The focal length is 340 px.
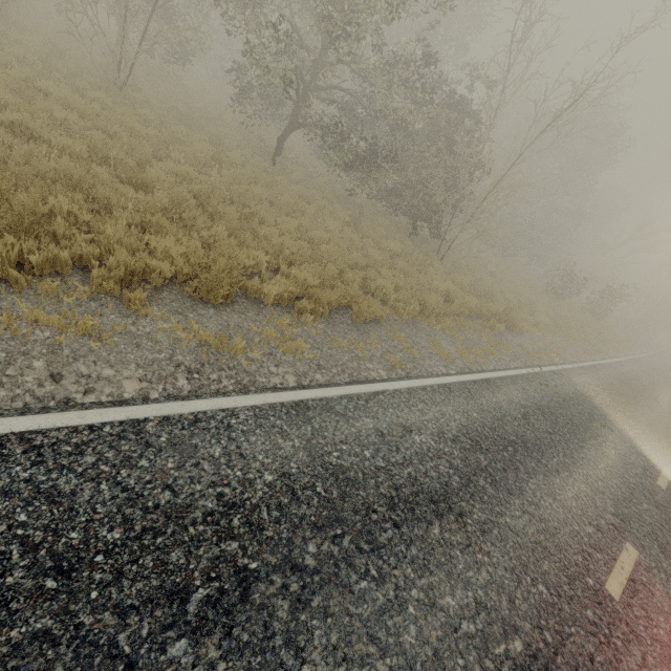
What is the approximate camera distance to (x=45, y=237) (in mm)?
4262

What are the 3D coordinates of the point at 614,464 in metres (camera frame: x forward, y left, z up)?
(7.16, -5.96, -2.76)

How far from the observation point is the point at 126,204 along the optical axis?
20.6 ft

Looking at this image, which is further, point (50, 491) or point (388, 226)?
point (388, 226)

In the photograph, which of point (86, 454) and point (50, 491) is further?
point (86, 454)

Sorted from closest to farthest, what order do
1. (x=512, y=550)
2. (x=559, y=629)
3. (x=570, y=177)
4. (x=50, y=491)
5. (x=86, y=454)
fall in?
(x=50, y=491) < (x=86, y=454) < (x=559, y=629) < (x=512, y=550) < (x=570, y=177)

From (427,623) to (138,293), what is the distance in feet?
15.8

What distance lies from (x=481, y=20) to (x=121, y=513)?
34.2 m

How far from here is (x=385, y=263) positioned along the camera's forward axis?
1121cm

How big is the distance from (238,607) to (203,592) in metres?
0.27

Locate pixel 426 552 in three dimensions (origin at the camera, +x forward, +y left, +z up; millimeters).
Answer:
(3404, -920, -2197)

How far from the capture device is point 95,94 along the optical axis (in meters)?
10.2

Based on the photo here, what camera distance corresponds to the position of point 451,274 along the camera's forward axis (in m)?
15.4

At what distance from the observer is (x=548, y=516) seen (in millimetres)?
4762

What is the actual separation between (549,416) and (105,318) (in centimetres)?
875

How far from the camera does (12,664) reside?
5.79ft

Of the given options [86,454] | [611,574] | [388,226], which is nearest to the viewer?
[86,454]

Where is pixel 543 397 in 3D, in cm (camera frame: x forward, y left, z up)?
(845, -524, -157)

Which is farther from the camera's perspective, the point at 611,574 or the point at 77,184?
the point at 77,184

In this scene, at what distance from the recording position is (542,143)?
2881 cm

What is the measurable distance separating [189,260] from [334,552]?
15.6 ft

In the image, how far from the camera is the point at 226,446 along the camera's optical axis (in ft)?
11.1
